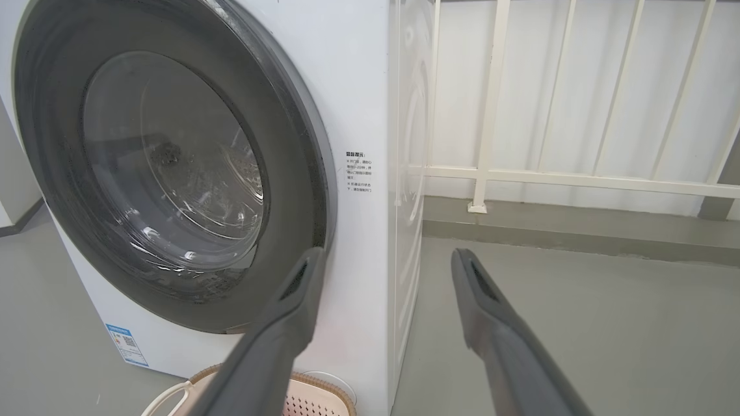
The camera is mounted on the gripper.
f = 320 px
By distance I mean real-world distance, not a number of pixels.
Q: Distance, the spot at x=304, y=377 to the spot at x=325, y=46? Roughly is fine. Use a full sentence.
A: The direct distance between the spot at x=304, y=377 and the spot at x=325, y=46 works out to 47 centimeters.
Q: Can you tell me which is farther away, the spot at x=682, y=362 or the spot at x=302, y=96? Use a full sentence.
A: Depth comparison of the spot at x=682, y=362 and the spot at x=302, y=96: the farther is the spot at x=682, y=362.
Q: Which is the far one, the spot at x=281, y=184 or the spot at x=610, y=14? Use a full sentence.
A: From the camera's viewpoint, the farther of the spot at x=281, y=184 and the spot at x=610, y=14 is the spot at x=610, y=14.
